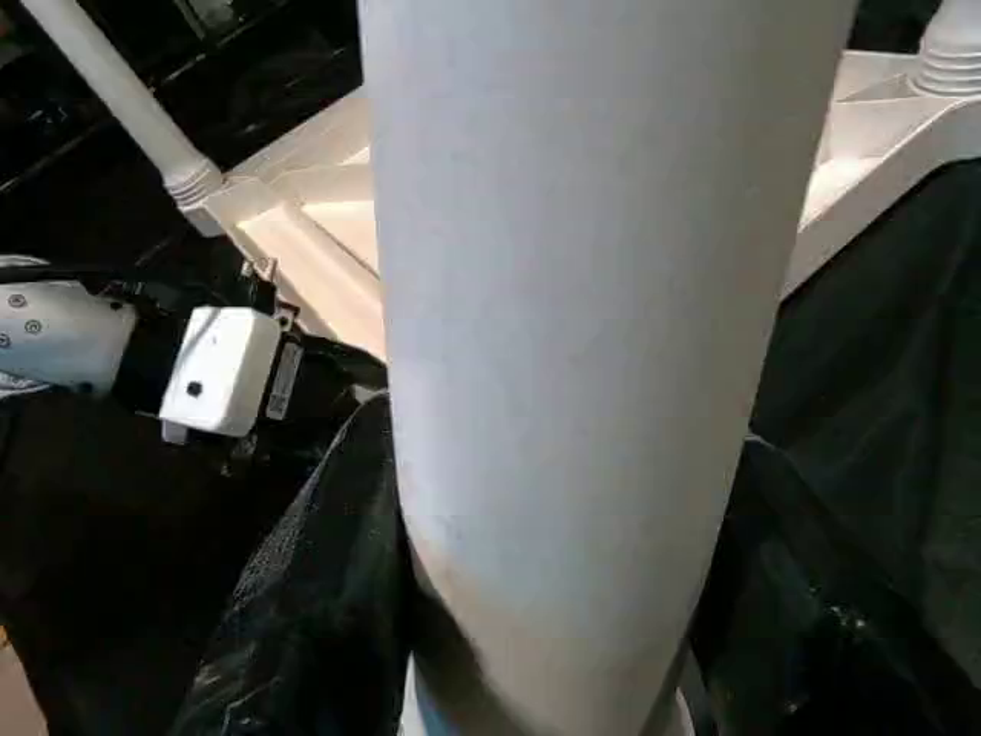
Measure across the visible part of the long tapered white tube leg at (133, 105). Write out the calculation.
Physical size ~ 3.8 cm
Endpoints: (117, 118), (150, 93)
Apparent size = sqrt((150 - 117)**2 + (118 - 93)**2) = 41 px
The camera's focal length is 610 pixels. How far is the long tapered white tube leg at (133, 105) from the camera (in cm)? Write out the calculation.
Depth = focal length * physical size / apparent size = 610 * 3.8 / 41 = 56.5 cm
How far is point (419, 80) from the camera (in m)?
0.047
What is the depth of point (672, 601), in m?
0.069
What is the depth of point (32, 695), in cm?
29.2
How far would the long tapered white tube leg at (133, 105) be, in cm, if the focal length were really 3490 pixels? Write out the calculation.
Depth = focal length * physical size / apparent size = 3490 * 3.8 / 41 = 323.5 cm
